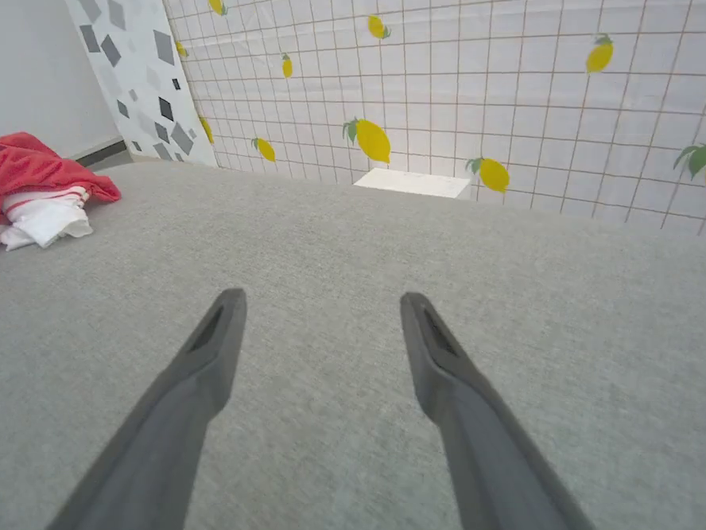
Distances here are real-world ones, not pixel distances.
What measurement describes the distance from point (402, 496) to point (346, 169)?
0.877 m

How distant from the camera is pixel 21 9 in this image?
1.338 metres

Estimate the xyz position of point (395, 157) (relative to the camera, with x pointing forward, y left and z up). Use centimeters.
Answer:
(85.1, -9.1, 22.8)

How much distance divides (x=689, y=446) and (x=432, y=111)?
0.715 metres

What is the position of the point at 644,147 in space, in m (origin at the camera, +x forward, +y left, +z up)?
(0.611, -0.426, 0.172)

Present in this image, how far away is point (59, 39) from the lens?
58.03 inches

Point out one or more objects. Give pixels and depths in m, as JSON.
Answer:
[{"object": "lemon-patterned grid wall", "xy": [517, 76], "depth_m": 0.647}]

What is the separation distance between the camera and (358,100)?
2.684ft

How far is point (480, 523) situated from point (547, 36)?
70.2 centimetres

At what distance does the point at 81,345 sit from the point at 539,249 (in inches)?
9.48

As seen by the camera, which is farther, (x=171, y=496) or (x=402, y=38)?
(x=402, y=38)

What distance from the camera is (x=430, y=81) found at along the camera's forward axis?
721 mm

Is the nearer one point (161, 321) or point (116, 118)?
point (161, 321)

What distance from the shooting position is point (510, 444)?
0.069m

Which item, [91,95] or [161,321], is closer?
[161,321]

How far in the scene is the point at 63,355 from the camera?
0.582ft

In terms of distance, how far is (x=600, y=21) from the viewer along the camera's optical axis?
1.826ft

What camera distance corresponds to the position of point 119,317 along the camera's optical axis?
19.7 cm
